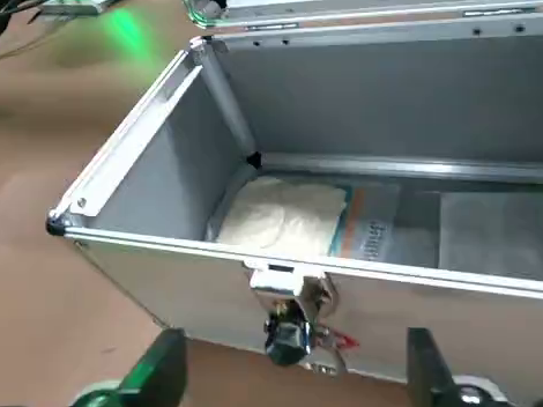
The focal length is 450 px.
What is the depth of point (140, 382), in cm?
11.0
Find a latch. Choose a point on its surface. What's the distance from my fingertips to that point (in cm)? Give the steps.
Where the fingertips would meet: pixel (299, 338), depth: about 15.6 cm
Latch: pixel (297, 297), depth: about 15.8 cm
Ahead = object depth - fingertip depth = 15.8 - 15.6 = 0.2 cm
Right of the fingertips: about -0.1 cm
Down from the fingertips: about -1.3 cm
Total distance = sqrt(ahead^2 + right^2 + down^2) = sqrt(0.2^2 + (-0.1)^2 + (-1.3)^2) = 1.3 cm
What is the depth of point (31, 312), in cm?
32.8
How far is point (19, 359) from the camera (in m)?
0.304
